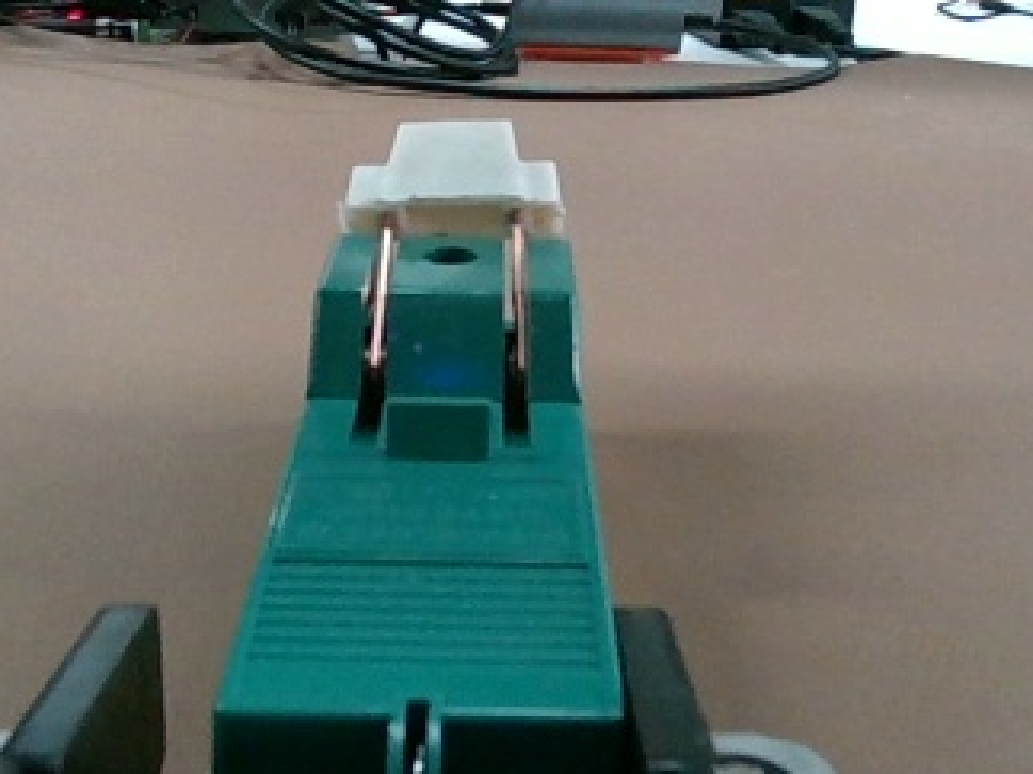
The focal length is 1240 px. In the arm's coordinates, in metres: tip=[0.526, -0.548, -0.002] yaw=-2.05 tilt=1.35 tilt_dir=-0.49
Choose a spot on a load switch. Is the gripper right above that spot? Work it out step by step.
Load switch: pixel (426, 519)
Spot straight below the gripper: (404, 711)
Offset right in the image ≈ 0.002 m
Offset up in the image ≈ 0.005 m
Image right, in the arm's axes = (cos(yaw), sin(yaw)) = (cos(-2.05), sin(-2.05)) = (-0.461, -0.887)
Image up, in the arm's axes = (-sin(yaw), cos(yaw)) = (0.887, -0.461)
Move = offset right × image right + offset up × image up = 0.002 × (-0.461, -0.887) + 0.005 × (0.887, -0.461) = (0.004, -0.004) m
New position = tip + move = (0.526, -0.548) + (0.004, -0.004) = (0.530, -0.552) m
Distance to move = √(0.004² + (-0.004)²) = 0.006 m
Lined up (within 0.02 m)? 0.006 < 0.02, so yes
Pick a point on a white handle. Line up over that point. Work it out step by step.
White handle: pixel (449, 183)
Spot straight below the gripper: (404, 711)
Offset right in the image ≈ 0.003 m
Offset up in the image ≈ 0.074 m
Image right, in the arm's axes = (cos(yaw), sin(yaw)) = (cos(-2.05), sin(-2.05)) = (-0.461, -0.887)
Image up, in the arm's axes = (-sin(yaw), cos(yaw)) = (0.887, -0.461)
Move = offset right × image right + offset up × image up = 0.003 × (-0.461, -0.887) + 0.074 × (0.887, -0.461) = (0.064, -0.037) m
New position = tip + move = (0.526, -0.548) + (0.064, -0.037) = (0.590, -0.585) m
Distance to move = √(0.064² + (-0.037)²) = 0.074 m
Lined up before moving (within 0.02 m)? 0.074 ≥ 0.02, so no
